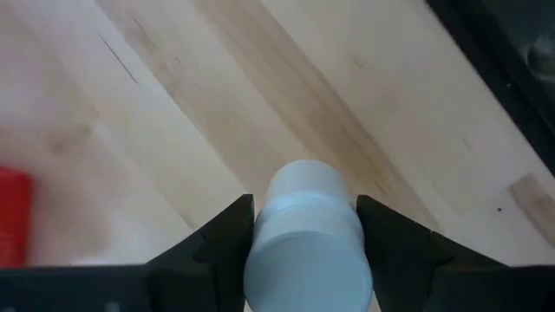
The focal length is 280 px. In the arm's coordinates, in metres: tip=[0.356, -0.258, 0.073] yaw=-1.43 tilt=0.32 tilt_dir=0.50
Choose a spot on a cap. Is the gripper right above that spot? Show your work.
Cap: at (305, 259)
Where the gripper would land: (305, 207)
Gap right in the image ≈ 0.000 m
Gap up in the image ≈ -0.007 m
Image right, in the arm's axes = (cos(yaw), sin(yaw)) = (cos(-1.43), sin(-1.43)) = (0.140, -0.990)
Image up, in the arm's axes = (-sin(yaw), cos(yaw)) = (0.990, 0.140)
Move = gap right * image right + gap up * image up = 0.000 * (0.140, -0.990) + (-0.007) * (0.990, 0.140) = (-0.007, -0.001) m
Goal = tip + move = (0.356, -0.258) + (-0.007, -0.001) = (0.349, -0.259) m
Length of the move = sqrt((-0.007)^2 + (-0.001)^2) = 0.007 m
Lined up (within 0.02 m)? 0.007 < 0.02, so yes
